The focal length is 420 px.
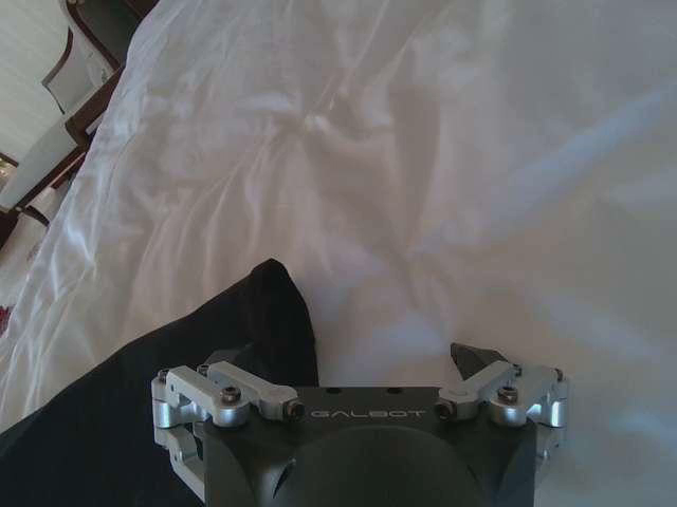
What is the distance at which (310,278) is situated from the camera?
0.285m

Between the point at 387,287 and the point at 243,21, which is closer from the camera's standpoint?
the point at 387,287

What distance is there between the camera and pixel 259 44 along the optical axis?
1.858ft

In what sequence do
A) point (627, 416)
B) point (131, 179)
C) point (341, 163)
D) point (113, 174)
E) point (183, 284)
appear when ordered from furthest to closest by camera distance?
1. point (113, 174)
2. point (131, 179)
3. point (183, 284)
4. point (341, 163)
5. point (627, 416)

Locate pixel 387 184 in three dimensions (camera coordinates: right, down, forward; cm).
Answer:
(3.7, -5.0, 28.7)

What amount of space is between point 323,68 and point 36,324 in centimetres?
47.3

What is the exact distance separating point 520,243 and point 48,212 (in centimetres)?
442.0

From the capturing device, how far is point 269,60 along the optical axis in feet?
1.709

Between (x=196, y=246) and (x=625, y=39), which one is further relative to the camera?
(x=196, y=246)

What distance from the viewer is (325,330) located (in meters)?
0.256

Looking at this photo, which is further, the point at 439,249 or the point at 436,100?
the point at 436,100

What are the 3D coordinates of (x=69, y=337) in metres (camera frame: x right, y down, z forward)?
(-0.267, 0.082, 0.415)

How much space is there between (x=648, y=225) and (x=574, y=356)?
2.56 inches

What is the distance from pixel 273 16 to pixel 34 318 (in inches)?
21.15

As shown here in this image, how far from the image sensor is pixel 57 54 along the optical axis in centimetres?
323.0

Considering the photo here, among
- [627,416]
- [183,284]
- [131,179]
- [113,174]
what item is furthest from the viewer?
[113,174]

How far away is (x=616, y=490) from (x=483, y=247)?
0.115m

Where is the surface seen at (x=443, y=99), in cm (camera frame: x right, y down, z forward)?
(7.8, -11.1, 29.2)

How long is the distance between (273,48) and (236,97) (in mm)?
82

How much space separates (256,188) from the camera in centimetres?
38.6

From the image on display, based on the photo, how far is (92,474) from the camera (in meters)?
0.287

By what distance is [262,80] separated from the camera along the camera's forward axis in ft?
1.650

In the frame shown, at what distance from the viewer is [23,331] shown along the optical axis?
57.1 centimetres
